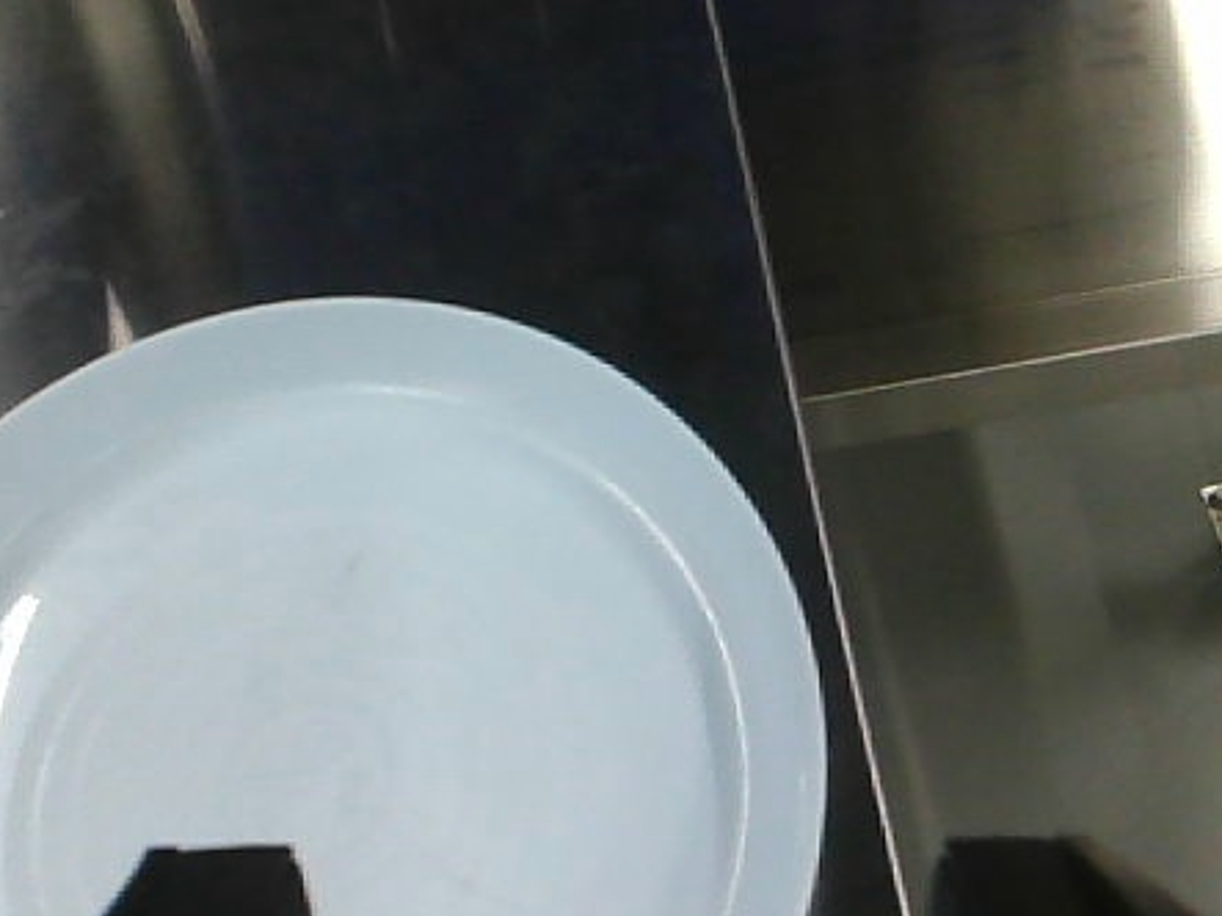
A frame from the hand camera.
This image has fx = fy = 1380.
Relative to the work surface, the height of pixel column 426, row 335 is two centimetres.
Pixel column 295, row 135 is zero centimetres above the work surface.
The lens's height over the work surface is twenty-four centimetres.
